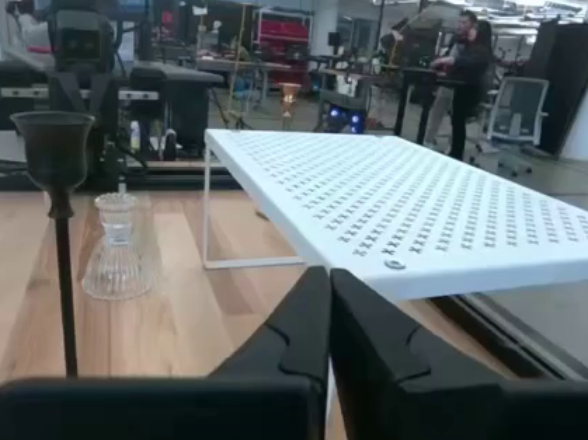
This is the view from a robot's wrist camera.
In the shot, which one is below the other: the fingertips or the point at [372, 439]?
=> the point at [372, 439]
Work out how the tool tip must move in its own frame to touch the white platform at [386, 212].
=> right by 5.0 cm / down by 4.4 cm / forward by 16.5 cm
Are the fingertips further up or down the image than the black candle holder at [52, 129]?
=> down
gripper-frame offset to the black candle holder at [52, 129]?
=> left by 10.3 cm / up by 2.2 cm / forward by 8.3 cm
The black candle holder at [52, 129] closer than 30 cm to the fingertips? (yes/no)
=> yes
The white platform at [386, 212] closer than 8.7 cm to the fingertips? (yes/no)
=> no
